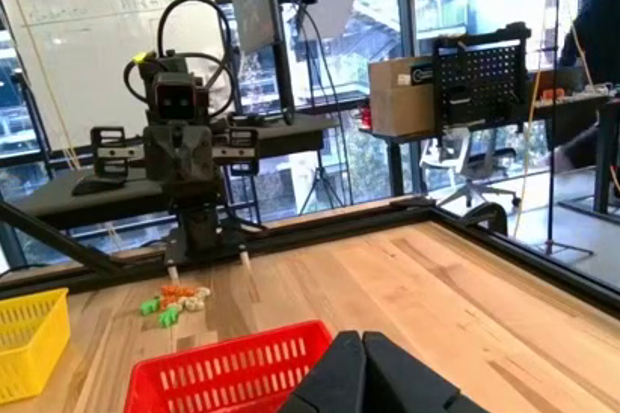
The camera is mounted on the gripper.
What is the projected distance from the fingertips to the red basket @ x=211, y=389 along the approach direction? A rough figure will do.
9 inches
Is the red basket @ x=211, y=389 on the gripper's right or left side?
left
What vertical offset, in the gripper frame, lies between the red basket @ x=211, y=389 and the gripper's approach axis? A rough figure will do.
down: 7 inches
